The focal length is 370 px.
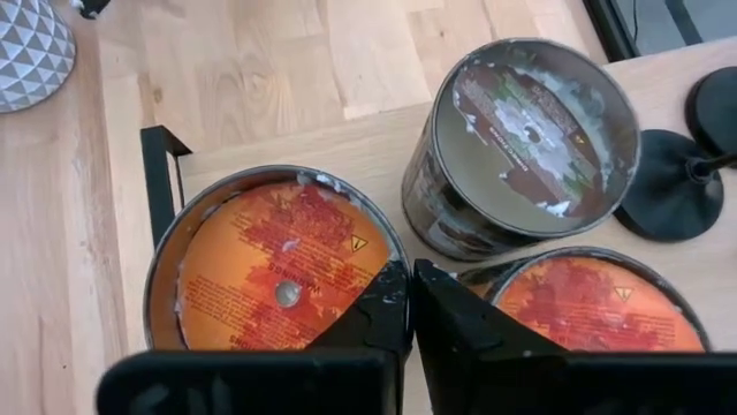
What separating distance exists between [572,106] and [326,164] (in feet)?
0.434

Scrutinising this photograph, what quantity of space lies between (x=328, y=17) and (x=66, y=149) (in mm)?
301

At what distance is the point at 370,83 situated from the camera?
39.5 cm

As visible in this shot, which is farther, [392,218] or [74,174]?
[74,174]

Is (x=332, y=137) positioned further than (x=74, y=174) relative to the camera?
No

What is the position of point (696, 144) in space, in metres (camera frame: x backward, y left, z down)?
(-0.220, -0.194, -0.039)

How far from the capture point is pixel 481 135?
13.3cm

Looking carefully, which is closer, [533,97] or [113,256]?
[533,97]

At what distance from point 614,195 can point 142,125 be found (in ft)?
1.340

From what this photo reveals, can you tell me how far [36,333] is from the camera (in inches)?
12.82

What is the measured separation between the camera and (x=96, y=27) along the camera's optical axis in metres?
0.398

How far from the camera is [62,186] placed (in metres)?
0.356

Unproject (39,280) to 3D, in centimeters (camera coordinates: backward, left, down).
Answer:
(-33.6, 30.2, 6.5)

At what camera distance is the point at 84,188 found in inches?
14.05

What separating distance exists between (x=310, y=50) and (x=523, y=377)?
1.360 feet

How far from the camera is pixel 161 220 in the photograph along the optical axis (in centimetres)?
17.6

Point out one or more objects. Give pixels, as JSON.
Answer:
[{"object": "orange-labelled glass candle jar", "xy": [276, 271]}]

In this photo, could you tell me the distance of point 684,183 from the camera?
0.204 meters
